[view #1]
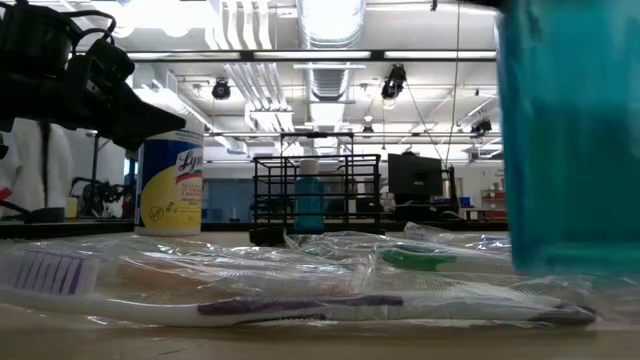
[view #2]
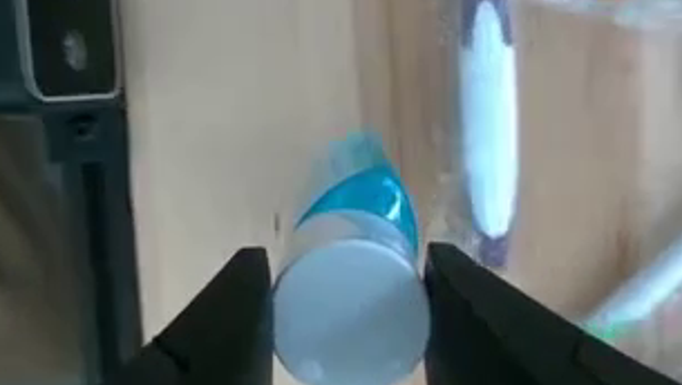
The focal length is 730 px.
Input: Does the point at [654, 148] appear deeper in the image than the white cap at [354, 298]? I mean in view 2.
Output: Yes
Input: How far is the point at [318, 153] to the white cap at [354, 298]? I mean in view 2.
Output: 10.7 centimetres
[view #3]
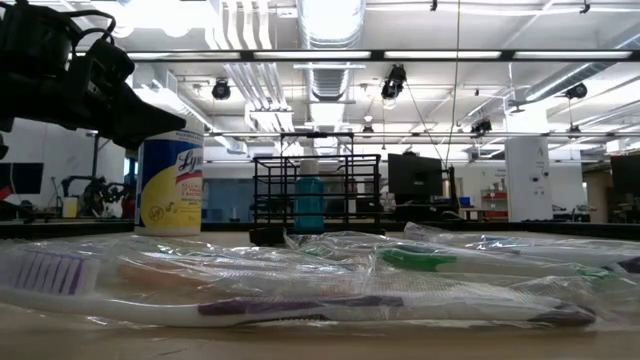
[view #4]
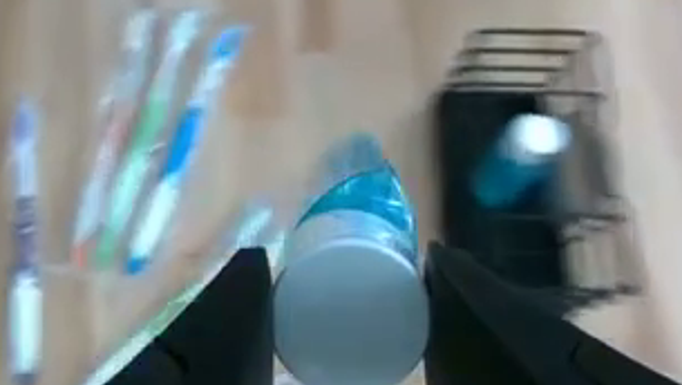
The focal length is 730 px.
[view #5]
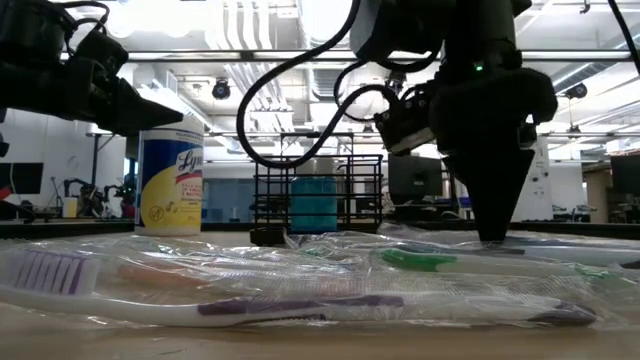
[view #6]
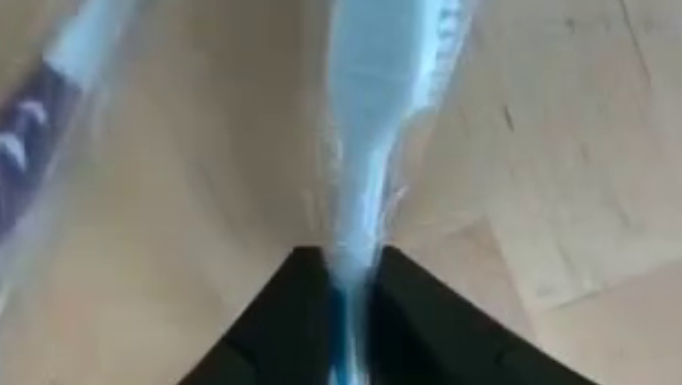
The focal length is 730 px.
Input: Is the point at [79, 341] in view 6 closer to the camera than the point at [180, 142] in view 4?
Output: Yes
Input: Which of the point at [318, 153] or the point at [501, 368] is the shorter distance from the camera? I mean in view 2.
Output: The point at [501, 368]
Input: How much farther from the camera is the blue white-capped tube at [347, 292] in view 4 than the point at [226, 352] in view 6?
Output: 3.3 centimetres
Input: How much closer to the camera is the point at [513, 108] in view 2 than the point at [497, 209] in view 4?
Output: 28.4 centimetres
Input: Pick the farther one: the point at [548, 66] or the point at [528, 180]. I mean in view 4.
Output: The point at [548, 66]
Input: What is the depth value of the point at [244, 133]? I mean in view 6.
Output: 11.1 centimetres
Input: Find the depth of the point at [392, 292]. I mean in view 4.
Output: 10.5 centimetres
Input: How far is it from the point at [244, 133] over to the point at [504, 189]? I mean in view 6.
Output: 4.2 centimetres
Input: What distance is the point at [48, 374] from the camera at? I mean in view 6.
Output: 12.3 centimetres
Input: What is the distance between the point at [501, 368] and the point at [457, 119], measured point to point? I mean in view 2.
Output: 13.0 centimetres
